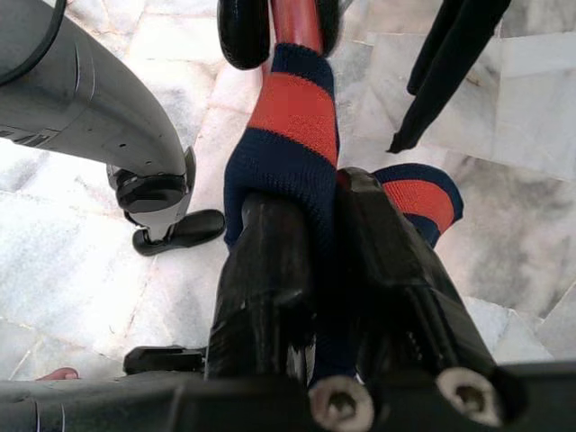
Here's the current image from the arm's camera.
If you measured straight from the navy-and-red striped garment at (293, 149) to point (510, 101) with a ruler, what would you get, in cm? approximately 91.7 centimetres
If you measured straight from point (234, 386) to point (320, 64) with a ruler, what would you get, in cm? approximately 7.0 centimetres
If you measured straight from point (372, 56) to point (389, 69) with a ruler, what would you get, in cm? approximately 5.2 centimetres
If you measured straight from point (227, 391) to point (62, 211) with a ruler, what would you get, in cm? approximately 88.5 centimetres
Depth reading at point (510, 101), in cm? approximately 80.1 centimetres
What's the distance from my viewpoint to the navy-and-red striped garment at (293, 149), in cm? approximately 7.2 centimetres
